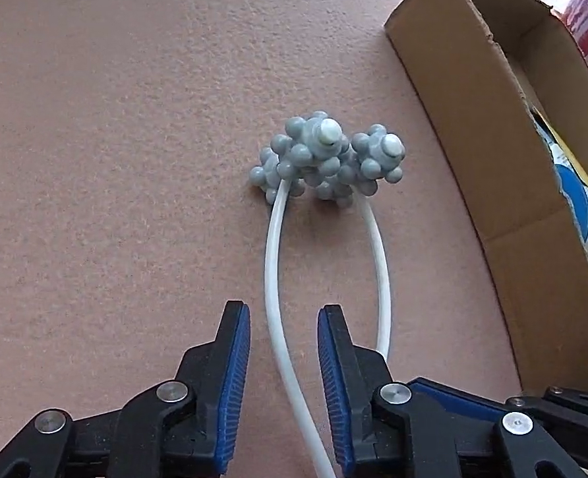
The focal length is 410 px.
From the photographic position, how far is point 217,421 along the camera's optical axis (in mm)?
78

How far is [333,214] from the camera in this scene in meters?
0.17

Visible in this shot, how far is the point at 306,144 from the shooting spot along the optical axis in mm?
133

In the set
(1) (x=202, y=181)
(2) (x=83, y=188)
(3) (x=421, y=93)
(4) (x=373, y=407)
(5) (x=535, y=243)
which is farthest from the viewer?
(3) (x=421, y=93)

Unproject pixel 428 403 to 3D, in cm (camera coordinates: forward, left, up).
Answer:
(8.1, -3.0, -3.7)

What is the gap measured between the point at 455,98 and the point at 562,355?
0.15 metres

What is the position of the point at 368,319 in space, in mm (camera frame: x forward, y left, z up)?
(167, -31, -34)

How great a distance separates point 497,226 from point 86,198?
19.2 centimetres

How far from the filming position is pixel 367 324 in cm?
16.6

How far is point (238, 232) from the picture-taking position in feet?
0.51

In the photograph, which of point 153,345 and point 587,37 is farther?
point 587,37

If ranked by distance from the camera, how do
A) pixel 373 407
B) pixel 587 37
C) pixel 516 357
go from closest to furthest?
pixel 373 407, pixel 516 357, pixel 587 37

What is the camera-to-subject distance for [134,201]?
0.14 meters

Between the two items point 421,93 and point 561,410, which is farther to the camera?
point 421,93

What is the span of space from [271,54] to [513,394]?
22.5 cm

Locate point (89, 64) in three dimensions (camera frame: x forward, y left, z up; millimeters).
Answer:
(146, 88, 73)

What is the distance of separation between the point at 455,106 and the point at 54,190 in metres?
0.20

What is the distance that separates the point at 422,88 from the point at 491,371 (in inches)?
6.47

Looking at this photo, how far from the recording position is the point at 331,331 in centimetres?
11.0

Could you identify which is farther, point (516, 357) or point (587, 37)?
point (587, 37)

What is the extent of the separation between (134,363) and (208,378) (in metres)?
0.05

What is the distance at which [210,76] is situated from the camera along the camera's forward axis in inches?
6.64

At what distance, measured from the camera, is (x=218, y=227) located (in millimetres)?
152
